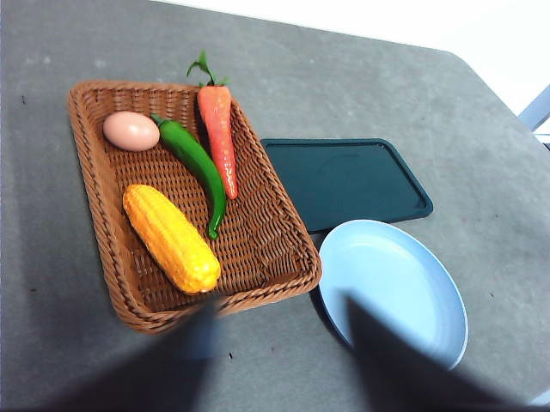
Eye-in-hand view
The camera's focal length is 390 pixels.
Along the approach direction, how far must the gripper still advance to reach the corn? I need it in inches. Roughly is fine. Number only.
9
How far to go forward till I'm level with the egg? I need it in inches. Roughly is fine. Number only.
13
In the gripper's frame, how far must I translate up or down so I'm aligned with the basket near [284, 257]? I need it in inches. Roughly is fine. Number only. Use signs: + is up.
-5
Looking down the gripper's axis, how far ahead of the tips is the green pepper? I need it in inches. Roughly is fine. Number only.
13
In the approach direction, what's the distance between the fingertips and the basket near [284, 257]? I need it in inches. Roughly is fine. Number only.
11
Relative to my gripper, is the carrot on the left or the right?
left
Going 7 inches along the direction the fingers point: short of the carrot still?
Yes
